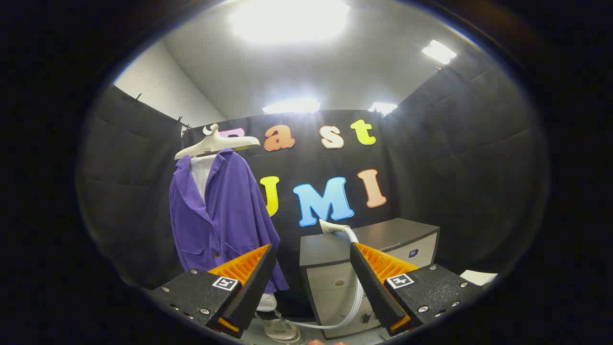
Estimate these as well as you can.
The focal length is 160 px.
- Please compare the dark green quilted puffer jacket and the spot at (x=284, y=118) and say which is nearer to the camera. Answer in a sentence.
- No dark green quilted puffer jacket in view, so I can't say.
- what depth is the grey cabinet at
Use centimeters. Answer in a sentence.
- The grey cabinet lies at roughly 38.4 cm from the camera.
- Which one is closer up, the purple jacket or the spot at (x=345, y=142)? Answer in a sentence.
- Of the spot at (x=345, y=142) and the purple jacket, the one nearer the lens is the purple jacket.
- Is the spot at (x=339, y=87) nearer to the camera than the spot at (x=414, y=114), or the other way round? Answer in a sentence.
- In the depth comparison of the spot at (x=414, y=114) and the spot at (x=339, y=87), the closer one is the spot at (x=414, y=114).
